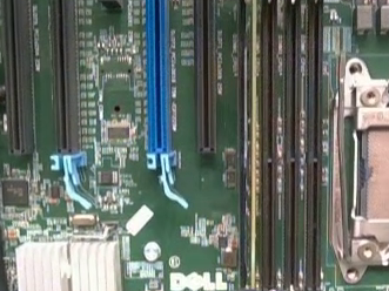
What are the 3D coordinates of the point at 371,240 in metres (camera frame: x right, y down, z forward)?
(0.081, 0.044, 0.204)

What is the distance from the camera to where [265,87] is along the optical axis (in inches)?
8.11

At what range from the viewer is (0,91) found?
20.6 centimetres

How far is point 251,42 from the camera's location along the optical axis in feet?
0.655

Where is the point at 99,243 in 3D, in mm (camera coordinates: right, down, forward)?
(-42, 44, 209)

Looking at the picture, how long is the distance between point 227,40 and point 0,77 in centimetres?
10.3

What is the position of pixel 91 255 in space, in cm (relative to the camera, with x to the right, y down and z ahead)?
(-4.6, 4.9, 20.8)

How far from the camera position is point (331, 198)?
0.207 m

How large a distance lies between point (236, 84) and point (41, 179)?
99 mm

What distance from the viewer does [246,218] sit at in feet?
0.685

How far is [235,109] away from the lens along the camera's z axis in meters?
0.209

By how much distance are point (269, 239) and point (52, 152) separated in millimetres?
106

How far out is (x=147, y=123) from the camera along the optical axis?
208mm

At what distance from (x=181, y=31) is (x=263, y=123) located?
0.055 meters

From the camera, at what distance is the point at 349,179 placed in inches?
8.10

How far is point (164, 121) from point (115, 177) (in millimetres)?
34

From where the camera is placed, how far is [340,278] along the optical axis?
0.210 m

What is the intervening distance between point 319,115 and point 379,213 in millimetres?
53
